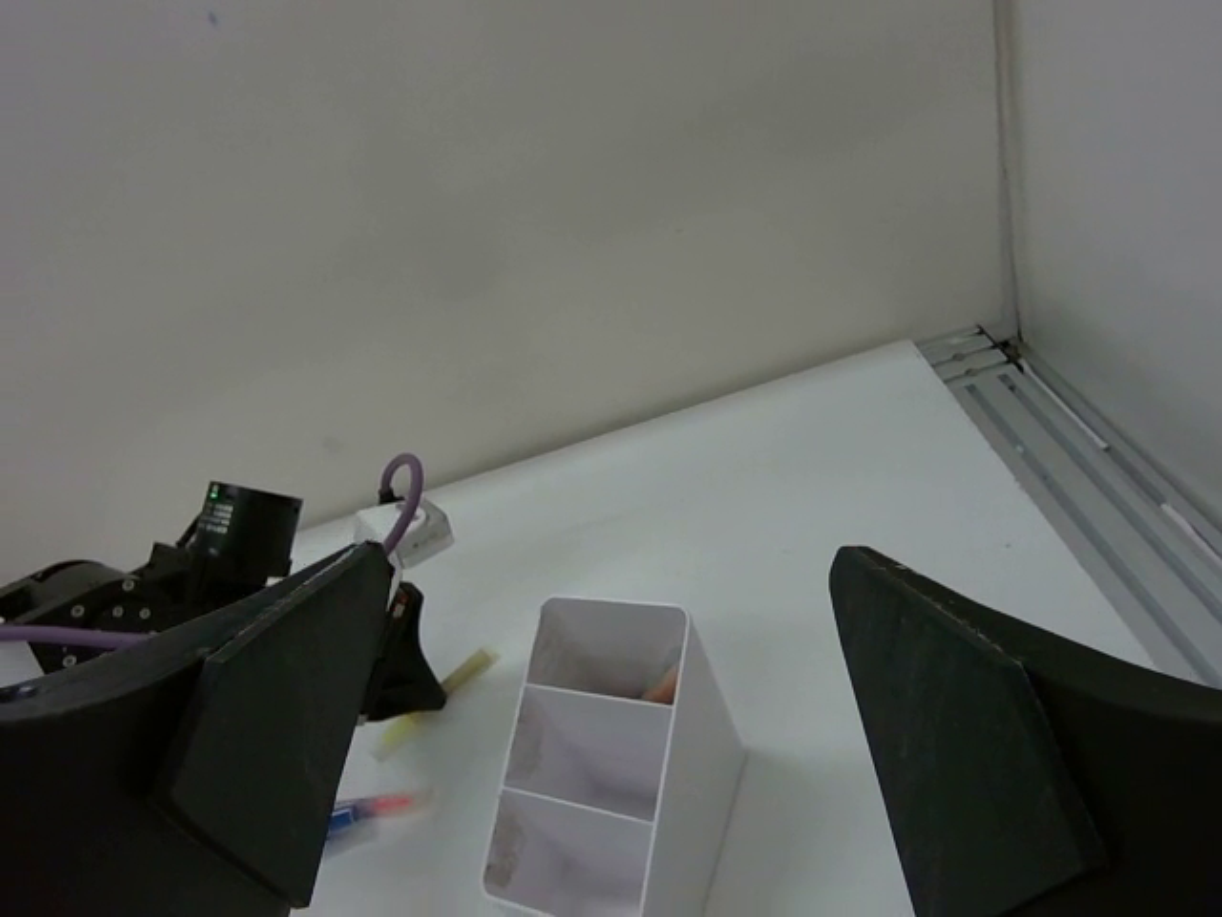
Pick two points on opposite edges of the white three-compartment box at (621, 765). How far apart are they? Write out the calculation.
Real size ≈ 13.5 cm
Edge pixels: (510, 743), (735, 789)
Size in the image = √((735 - 510)² + (789 - 743)²) = 230 px
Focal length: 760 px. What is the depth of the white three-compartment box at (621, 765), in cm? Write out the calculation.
Depth = focal length × real size / size in the image = 760 × 13.5 / 230 = 44.6 cm
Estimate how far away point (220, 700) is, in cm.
8.8
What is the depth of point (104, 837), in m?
0.07
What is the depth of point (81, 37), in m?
0.56
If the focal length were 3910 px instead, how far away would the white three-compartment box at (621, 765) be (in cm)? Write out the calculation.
Depth = focal length × real size / size in the image = 3910 × 13.5 / 230 = 229.5 cm
